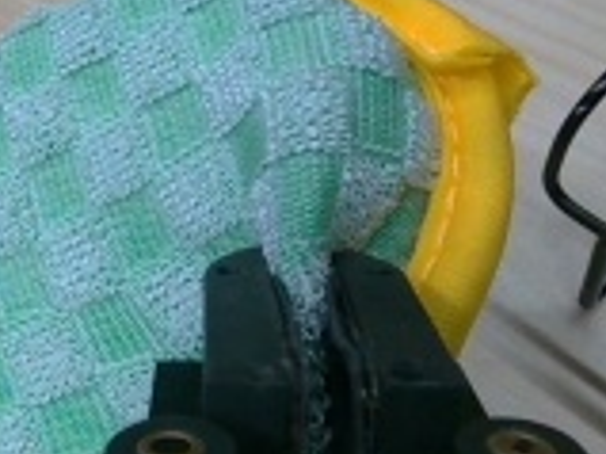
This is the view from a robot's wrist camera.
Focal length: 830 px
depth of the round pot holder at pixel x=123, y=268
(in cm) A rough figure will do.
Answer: 12 centimetres
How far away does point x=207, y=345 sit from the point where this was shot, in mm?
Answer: 82 millimetres
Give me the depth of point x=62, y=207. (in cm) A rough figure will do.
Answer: 13 centimetres
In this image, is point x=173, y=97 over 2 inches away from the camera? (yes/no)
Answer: Yes
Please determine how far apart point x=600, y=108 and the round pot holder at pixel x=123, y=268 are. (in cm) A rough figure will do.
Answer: 15 centimetres
